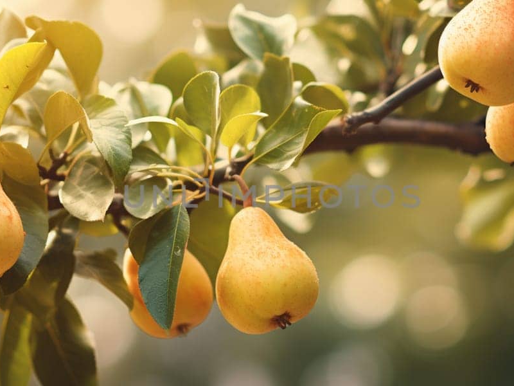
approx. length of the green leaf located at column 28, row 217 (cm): 8.9
